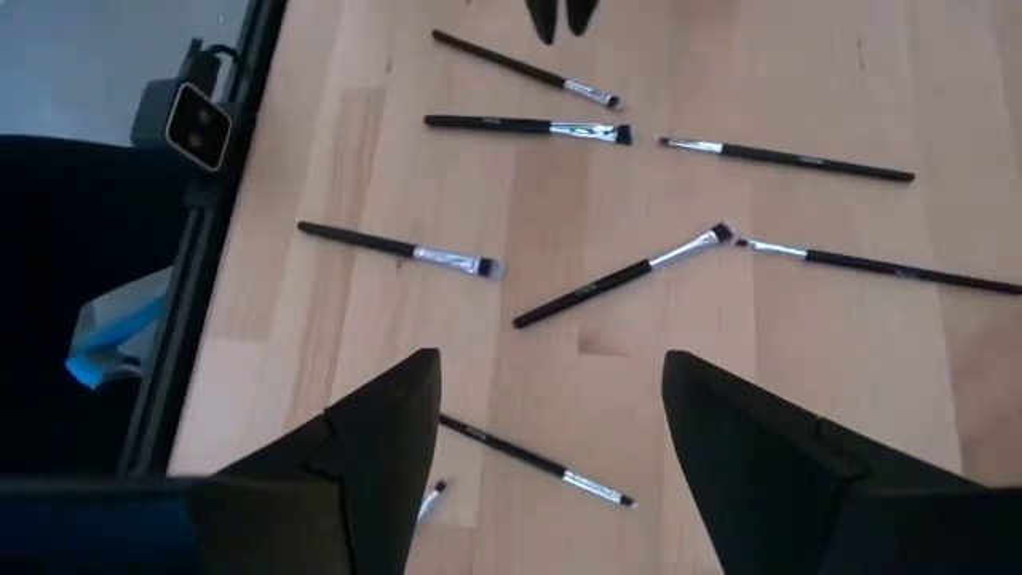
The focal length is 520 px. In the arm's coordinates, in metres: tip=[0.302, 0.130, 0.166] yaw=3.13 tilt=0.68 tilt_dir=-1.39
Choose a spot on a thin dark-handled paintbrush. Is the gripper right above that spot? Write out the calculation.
Thin dark-handled paintbrush: pixel (470, 264)
Going straight down, the gripper lands at: (580, 416)
Offset right in the picture ≈ -0.061 m
Offset up in the picture ≈ 0.087 m
Picture right, in the arm's axes = (cos(yaw), sin(yaw)) = (cos(3.13), sin(3.13)) = (-1.000, 0.012)
Picture up, in the arm's axes = (-sin(yaw), cos(yaw)) = (-0.012, -1.000)
Move = offset right × picture right + offset up × picture up = -0.061 × (-1.000, 0.012) + 0.087 × (-0.012, -1.000) = (0.060, -0.088) m
Target = tip + move = (0.302, 0.130) + (0.060, -0.088) = (0.362, 0.042) m
Length of the move = √(0.060² + (-0.088)²) = 0.107 m
Lined up (within 0.02 m)? 0.107 ≥ 0.02, so no
